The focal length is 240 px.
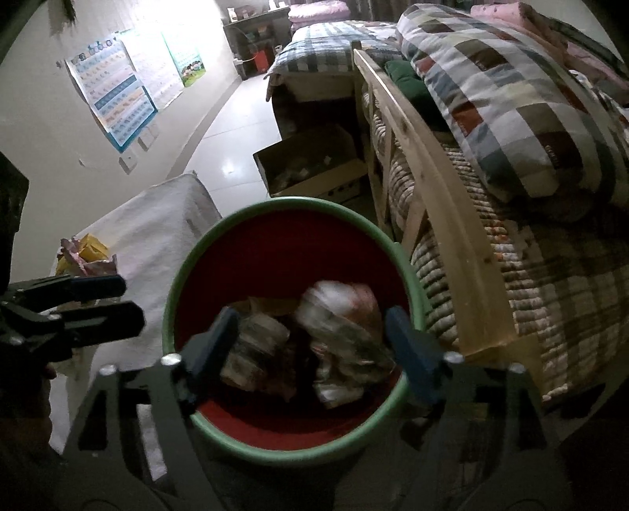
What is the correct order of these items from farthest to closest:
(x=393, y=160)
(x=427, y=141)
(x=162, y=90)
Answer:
1. (x=162, y=90)
2. (x=393, y=160)
3. (x=427, y=141)

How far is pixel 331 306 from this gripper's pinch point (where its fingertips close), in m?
0.043

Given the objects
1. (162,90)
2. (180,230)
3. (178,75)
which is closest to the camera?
(180,230)

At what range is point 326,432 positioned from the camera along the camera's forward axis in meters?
0.163

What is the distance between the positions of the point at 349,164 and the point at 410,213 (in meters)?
0.442

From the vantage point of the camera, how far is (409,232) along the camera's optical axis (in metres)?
0.304

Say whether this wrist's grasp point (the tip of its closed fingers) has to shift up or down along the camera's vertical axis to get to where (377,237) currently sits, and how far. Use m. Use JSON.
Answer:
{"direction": "up", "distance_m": 0.045}

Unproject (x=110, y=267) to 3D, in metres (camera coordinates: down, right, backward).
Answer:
(0.030, -0.294, -0.259)

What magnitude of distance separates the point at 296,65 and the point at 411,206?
58.5 cm

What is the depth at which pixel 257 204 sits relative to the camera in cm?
24.4

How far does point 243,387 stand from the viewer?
0.212 metres

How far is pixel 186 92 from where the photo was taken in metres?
1.201

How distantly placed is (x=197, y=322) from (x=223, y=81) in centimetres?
225.2

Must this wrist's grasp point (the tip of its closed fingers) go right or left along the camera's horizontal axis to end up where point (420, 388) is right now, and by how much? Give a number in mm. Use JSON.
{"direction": "right", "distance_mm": 38}

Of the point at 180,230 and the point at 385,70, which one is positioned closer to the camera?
the point at 180,230

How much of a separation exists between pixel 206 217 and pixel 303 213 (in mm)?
213

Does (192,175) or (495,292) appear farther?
(192,175)

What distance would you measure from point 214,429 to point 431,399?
167mm

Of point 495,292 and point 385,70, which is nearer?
point 495,292

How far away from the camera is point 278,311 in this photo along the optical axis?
0.292 m

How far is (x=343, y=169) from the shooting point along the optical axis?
68.8cm

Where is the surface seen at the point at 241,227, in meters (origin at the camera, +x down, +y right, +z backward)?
(-0.021, -0.076, -0.253)

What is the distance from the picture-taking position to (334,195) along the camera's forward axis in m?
0.703

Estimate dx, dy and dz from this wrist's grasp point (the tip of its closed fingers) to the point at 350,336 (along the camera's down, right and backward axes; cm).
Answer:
(2.8, 2.6, -3.5)

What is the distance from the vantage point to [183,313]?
0.221m

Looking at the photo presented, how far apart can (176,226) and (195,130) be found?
1419 mm

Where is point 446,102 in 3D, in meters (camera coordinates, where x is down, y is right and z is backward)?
(-0.247, 0.227, -0.310)
